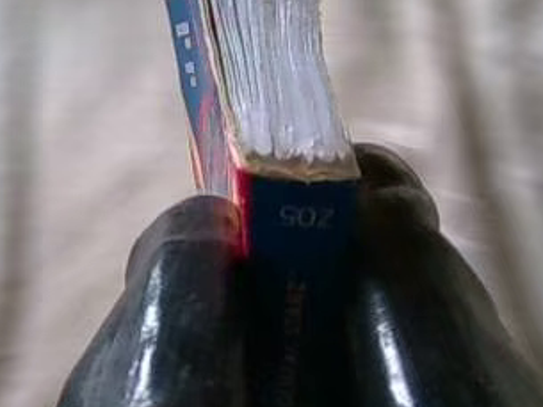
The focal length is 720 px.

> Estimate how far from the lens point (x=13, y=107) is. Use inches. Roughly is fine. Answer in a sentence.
In camera coordinates, point (x=13, y=107) has a depth of 19 inches.
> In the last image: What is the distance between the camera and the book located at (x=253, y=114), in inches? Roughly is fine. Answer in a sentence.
Seen from the camera, the book located at (x=253, y=114) lies at a depth of 3 inches.
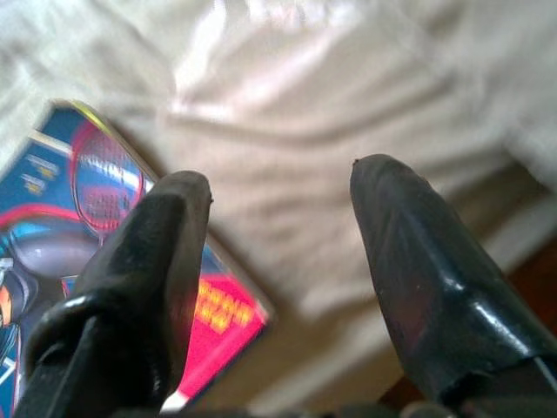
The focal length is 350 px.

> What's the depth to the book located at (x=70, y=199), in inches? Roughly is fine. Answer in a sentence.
Seen from the camera, the book located at (x=70, y=199) lies at a depth of 7 inches.
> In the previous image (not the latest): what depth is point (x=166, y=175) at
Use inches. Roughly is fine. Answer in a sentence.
From where the picture was taken, point (x=166, y=175) is about 14 inches away.
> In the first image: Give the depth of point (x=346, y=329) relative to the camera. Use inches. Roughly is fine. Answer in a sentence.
Measured from the camera, point (x=346, y=329) is 3 inches away.
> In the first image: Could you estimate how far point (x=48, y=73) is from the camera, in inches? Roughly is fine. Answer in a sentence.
Point (x=48, y=73) is at a depth of 19 inches.
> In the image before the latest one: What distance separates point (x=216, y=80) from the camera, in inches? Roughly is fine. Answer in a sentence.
The depth of point (x=216, y=80) is 3 inches.
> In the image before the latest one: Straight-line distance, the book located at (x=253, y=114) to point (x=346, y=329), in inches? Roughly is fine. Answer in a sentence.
From the book located at (x=253, y=114) to point (x=346, y=329) it is 1 inch.
